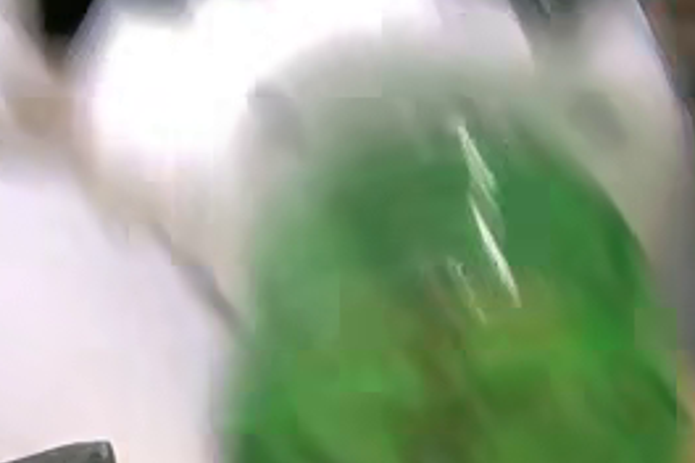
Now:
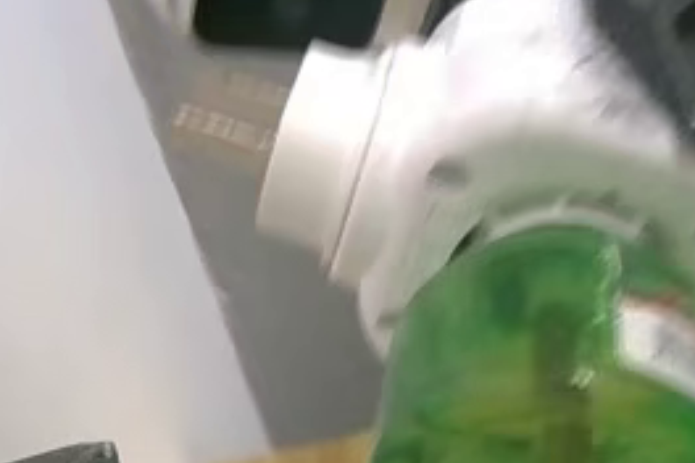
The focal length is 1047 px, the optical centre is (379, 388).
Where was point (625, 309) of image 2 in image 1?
moved
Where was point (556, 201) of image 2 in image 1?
moved
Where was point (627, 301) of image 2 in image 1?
moved
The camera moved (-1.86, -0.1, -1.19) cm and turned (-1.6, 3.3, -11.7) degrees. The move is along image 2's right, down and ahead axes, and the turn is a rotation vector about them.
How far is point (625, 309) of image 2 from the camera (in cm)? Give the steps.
Match in image 1: it moved, so can't triangulate
Depth ≈ 13.1 cm
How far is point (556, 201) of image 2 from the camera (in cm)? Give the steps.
Match in image 1: it moved, so can't triangulate
Depth ≈ 14.9 cm
